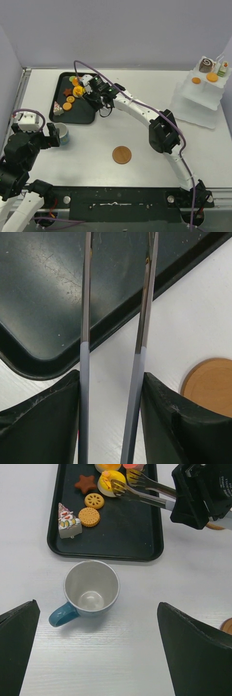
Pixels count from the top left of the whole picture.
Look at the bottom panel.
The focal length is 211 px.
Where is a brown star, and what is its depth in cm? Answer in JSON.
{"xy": [86, 483], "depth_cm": 48.7}
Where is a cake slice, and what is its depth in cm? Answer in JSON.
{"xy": [66, 527], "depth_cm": 41.7}
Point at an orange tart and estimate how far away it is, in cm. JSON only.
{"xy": [107, 484], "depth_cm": 47.6}
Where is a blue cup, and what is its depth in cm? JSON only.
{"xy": [91, 586], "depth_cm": 38.2}
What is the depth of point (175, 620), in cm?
11.2
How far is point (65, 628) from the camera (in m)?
0.381
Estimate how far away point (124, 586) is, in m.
0.420
